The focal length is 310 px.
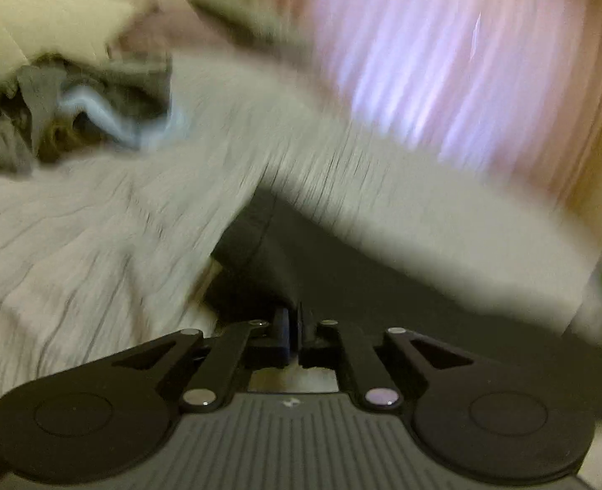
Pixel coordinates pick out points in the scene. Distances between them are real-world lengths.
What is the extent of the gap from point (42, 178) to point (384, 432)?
0.23 meters

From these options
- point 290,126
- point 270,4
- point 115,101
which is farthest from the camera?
point 270,4

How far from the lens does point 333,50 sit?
162.8 cm

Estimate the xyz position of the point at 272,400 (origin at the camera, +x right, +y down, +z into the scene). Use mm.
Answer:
(-6, 34, 62)

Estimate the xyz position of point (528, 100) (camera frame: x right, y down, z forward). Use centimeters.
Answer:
(155.8, -95.3, 153.4)

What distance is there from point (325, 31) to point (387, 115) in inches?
25.93

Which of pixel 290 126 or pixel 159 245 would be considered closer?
pixel 159 245

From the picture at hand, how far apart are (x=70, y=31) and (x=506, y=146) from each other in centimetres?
233.9

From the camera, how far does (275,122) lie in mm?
470

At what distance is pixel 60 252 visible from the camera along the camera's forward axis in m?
0.12

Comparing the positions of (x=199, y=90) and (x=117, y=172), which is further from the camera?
(x=199, y=90)

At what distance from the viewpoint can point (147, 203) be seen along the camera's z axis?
21.7 centimetres

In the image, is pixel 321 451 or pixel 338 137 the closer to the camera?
pixel 321 451

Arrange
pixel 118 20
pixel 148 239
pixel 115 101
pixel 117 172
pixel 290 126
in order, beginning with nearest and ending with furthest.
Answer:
pixel 148 239 < pixel 117 172 < pixel 115 101 < pixel 290 126 < pixel 118 20

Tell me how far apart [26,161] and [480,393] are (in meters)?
0.27

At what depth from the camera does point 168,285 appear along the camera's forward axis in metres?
0.16

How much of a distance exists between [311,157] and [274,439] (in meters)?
0.42

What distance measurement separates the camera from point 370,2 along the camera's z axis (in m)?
1.45

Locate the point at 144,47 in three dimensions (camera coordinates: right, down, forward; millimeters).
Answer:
(-410, -516, 627)

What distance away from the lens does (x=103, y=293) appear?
12.8 cm

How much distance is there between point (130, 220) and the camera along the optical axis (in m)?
0.18

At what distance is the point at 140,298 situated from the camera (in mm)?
139

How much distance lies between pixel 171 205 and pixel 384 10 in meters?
1.95
